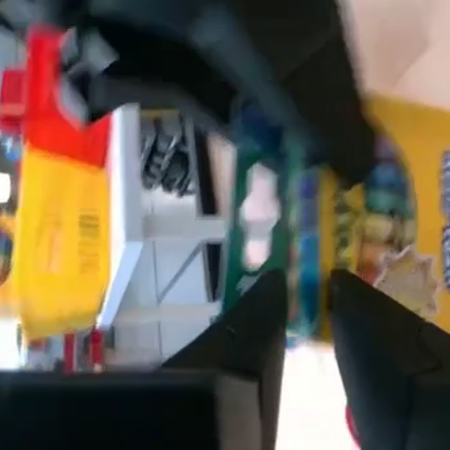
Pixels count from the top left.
Query: What lateral offset do the fingertips have to make up to be aligned with the yellow basket at (61, 265)?
Result: left by 0.146 meters
Query: Determine if the end effector, advanced 0.29 meters along its pointing direction, would still be short of the yellow basket at (61, 265).
Result: no
